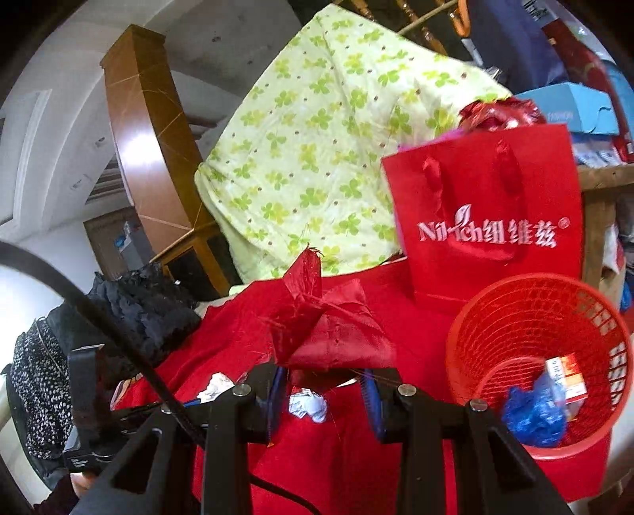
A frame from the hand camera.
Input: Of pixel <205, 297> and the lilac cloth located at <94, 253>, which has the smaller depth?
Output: Not in this picture.
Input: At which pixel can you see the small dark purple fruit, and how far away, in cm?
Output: Not in view.
Input: Point to a red gift bag.
Output: <487, 222>
